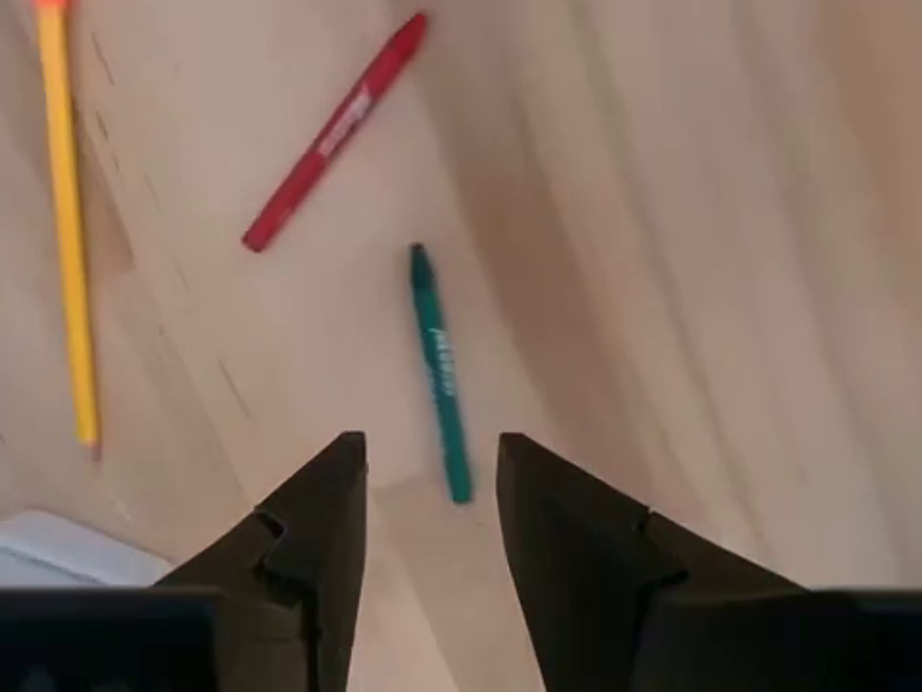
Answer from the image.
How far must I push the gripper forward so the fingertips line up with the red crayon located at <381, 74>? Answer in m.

0.11 m

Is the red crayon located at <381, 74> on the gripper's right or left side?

Left

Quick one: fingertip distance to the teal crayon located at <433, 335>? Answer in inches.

4 in

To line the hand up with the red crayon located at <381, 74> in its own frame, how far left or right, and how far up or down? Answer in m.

0.01 m left, 0.07 m up

